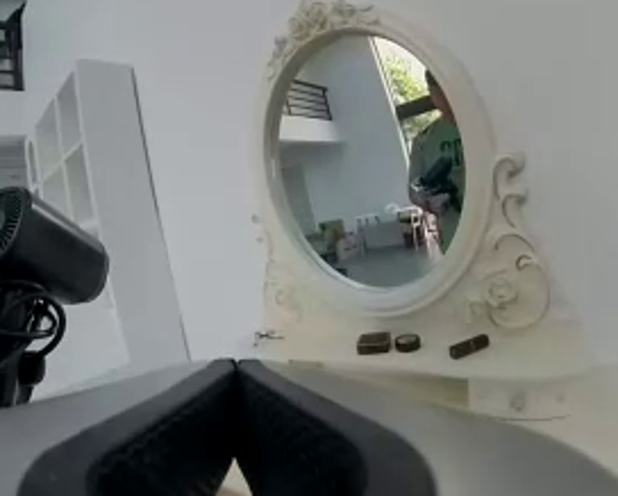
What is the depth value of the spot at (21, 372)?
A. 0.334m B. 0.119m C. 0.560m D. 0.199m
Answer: D.
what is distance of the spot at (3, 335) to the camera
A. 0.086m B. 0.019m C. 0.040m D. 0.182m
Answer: D.
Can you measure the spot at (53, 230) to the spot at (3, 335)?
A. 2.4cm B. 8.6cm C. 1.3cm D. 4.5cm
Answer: B.
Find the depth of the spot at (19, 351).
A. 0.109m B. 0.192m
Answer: B.
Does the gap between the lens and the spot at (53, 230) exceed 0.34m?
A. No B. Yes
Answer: A.
